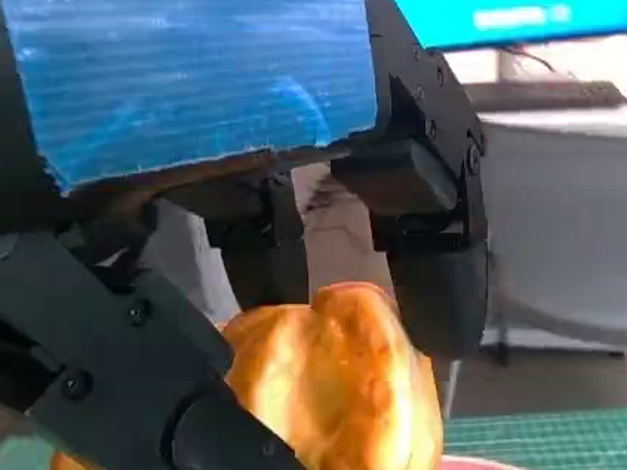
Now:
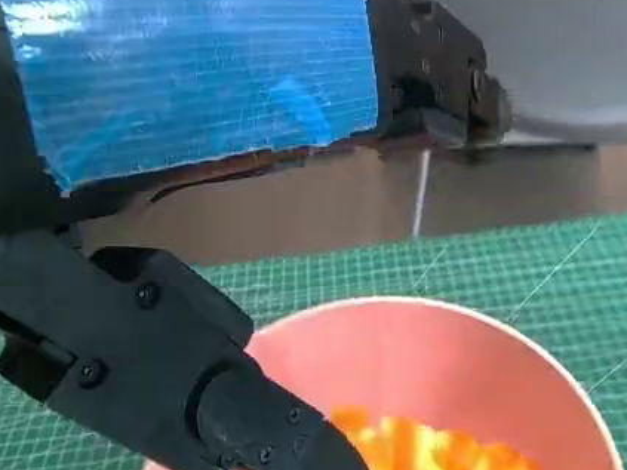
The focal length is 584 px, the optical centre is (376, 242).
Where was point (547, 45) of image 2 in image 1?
[577, 254]
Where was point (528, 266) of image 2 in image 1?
[581, 449]
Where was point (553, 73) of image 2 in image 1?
[583, 279]
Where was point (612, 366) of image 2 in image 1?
out of view
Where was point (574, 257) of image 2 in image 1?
out of view
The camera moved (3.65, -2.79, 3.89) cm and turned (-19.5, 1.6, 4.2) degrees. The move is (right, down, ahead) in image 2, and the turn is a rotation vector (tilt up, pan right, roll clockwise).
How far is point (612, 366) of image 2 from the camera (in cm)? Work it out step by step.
Same point in image 1: out of view, so can't triangulate
Estimated depth ≈ 37.4 cm
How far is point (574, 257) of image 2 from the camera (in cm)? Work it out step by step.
Same point in image 1: out of view, so can't triangulate
Estimated depth ≈ 44.3 cm
